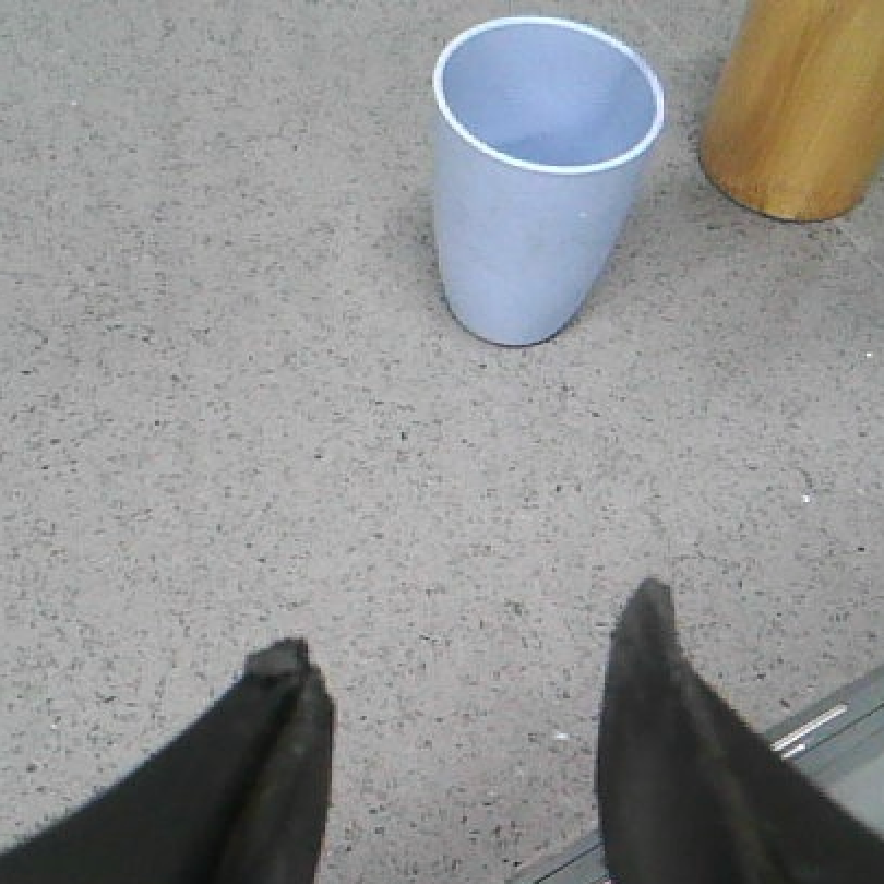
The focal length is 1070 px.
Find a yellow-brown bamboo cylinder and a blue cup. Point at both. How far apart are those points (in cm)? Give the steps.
Yellow-brown bamboo cylinder: pixel (823, 77), depth ≈ 42.9 cm
Blue cup: pixel (553, 108), depth ≈ 40.4 cm
Difference in the image plane ≈ 11.1 cm
Depth difference = 42.9 - 40.4 = 2.5 cm
Total distance = √(difference in the image plane² + depth difference²) = √(11.1² + 2.5²) = 11.4 cm
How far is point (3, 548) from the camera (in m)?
0.366
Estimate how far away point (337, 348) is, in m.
0.427
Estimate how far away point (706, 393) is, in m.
0.434
